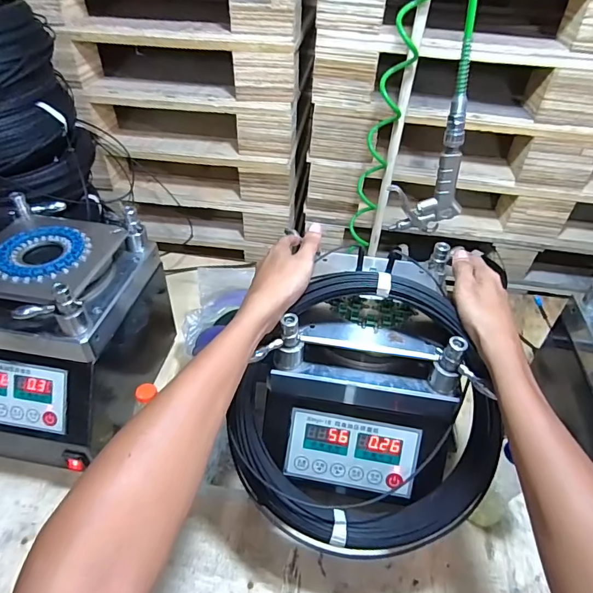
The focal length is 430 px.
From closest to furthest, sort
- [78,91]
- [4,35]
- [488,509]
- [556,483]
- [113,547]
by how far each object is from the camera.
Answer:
[113,547] → [556,483] → [488,509] → [4,35] → [78,91]

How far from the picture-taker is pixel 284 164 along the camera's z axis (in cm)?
97.9

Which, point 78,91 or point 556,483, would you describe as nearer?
point 556,483

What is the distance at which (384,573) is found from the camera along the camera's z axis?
543mm

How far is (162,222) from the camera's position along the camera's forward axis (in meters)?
1.17

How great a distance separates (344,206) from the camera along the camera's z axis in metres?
1.00

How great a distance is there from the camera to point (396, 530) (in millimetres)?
469

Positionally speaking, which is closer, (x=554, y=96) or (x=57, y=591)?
(x=57, y=591)

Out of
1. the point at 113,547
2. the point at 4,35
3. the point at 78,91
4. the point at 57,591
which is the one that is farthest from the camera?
the point at 78,91

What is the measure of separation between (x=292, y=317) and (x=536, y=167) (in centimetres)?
72.2

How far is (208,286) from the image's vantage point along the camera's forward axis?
76.3 cm

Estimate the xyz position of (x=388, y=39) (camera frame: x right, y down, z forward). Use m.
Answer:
(0.168, -0.470, 0.780)

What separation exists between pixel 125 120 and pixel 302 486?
1.01 metres

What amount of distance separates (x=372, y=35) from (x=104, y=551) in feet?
2.81

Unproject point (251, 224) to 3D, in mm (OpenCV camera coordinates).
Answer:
(-117, -188, 1110)

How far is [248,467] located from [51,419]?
0.896ft

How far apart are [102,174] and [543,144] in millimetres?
990

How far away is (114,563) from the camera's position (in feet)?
0.81

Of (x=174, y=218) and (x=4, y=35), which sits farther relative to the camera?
(x=174, y=218)

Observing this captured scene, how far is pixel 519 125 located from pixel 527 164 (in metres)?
0.09

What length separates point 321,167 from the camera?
3.113ft

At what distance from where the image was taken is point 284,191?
1033 millimetres

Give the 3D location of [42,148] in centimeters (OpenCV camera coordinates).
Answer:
(-46.3, -27.0, 78.1)
